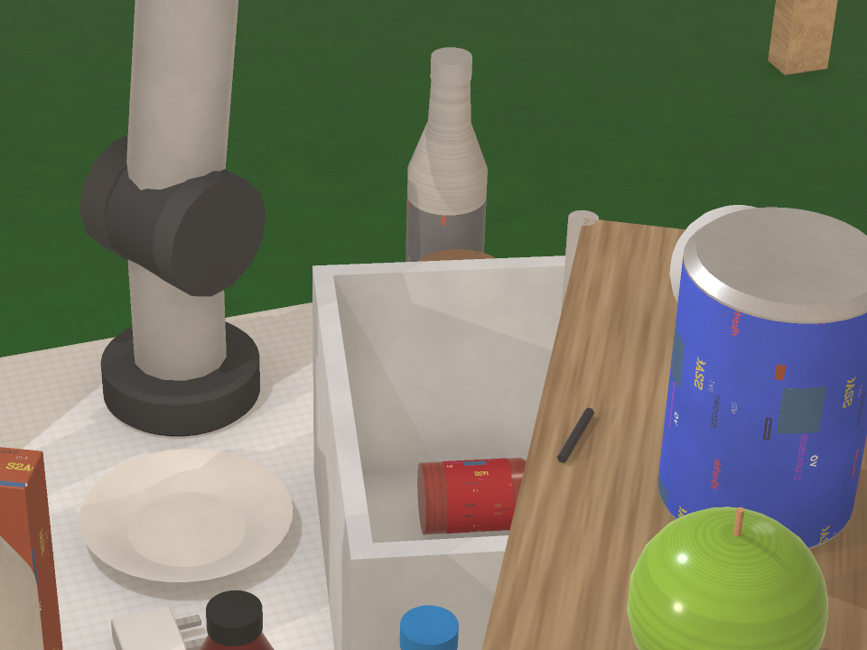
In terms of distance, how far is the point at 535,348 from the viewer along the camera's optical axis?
1357 mm

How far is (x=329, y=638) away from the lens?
4.145 feet

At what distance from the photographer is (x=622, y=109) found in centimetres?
350.7

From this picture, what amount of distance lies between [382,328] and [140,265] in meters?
0.18

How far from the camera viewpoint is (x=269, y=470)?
1377 mm

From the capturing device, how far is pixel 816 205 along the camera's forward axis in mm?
3241

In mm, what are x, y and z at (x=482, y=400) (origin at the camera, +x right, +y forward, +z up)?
(34, 1376, -52)

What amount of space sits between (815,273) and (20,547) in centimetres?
58.0

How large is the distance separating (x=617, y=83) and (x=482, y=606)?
2.58m

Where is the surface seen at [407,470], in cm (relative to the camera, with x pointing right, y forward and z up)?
(-1.8, 140.2, -10.3)

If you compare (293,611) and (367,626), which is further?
(293,611)

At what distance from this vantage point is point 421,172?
4.843 feet

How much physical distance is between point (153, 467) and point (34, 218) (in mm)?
1827

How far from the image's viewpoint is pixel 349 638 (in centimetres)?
111.1

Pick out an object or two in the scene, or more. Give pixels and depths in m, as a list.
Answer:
- can (769, 371): 0.685 m

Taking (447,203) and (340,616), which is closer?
(340,616)

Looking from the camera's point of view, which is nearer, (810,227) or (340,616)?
(810,227)

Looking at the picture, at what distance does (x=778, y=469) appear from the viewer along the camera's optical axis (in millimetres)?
707
